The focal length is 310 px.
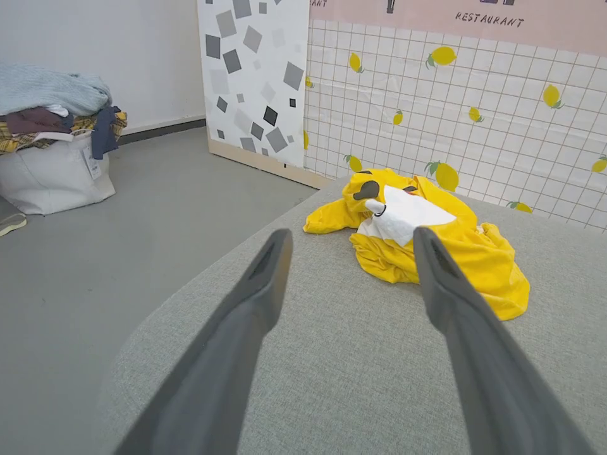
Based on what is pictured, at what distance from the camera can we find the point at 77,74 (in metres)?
1.06

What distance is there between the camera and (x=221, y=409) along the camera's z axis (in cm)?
6.3

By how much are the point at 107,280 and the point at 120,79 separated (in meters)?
1.08

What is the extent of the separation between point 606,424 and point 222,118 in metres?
1.51

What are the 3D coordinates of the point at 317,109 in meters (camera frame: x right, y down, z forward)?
(0.050, -0.444, 1.136)

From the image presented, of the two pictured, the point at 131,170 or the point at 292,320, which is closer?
the point at 292,320

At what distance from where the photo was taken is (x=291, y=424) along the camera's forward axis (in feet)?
0.71

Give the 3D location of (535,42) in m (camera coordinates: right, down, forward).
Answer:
(0.591, -0.477, 0.694)

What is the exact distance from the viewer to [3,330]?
0.74 m

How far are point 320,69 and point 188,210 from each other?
694 mm

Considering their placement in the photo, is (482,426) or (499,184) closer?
(482,426)

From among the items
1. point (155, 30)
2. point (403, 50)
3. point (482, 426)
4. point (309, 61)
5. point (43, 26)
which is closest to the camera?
point (482, 426)

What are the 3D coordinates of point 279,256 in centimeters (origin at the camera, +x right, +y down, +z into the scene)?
(-0.7, 0.9, 9.8)

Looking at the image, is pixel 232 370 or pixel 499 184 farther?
pixel 499 184

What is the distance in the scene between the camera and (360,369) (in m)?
0.24

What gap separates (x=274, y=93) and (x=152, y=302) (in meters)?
0.85

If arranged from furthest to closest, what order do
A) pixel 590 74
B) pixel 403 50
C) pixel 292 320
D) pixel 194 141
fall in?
pixel 194 141
pixel 403 50
pixel 590 74
pixel 292 320

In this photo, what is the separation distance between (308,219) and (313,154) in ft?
2.88

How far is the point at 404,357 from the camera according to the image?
24.6 centimetres

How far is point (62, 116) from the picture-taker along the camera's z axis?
97.6cm

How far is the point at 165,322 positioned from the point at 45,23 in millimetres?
1487

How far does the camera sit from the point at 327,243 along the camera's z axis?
380 mm

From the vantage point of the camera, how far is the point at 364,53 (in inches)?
37.42
